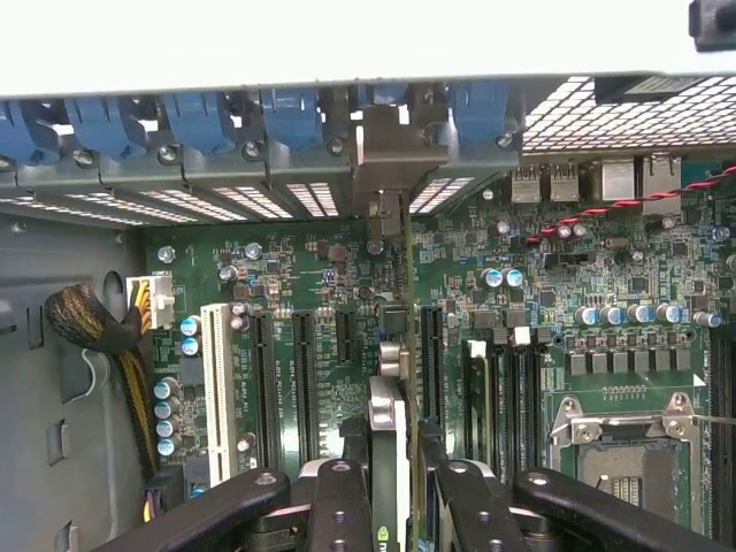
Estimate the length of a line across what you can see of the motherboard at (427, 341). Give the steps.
True size ≈ 27.0 cm
Edge pixels: (176, 323), (722, 364)
Apparent size = √((722 - 176)² + (364 - 323)²) = 548 px
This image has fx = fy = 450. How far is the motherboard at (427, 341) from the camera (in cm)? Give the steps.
Depth = focal length × true size / apparent size = 450 × 27.0 / 548 = 22.2 cm
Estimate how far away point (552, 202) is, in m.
0.217
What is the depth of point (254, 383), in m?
0.220
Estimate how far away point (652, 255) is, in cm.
22.2
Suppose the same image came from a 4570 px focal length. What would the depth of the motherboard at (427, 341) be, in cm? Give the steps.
Depth = focal length × true size / apparent size = 4570 × 27.0 / 548 = 225.2 cm
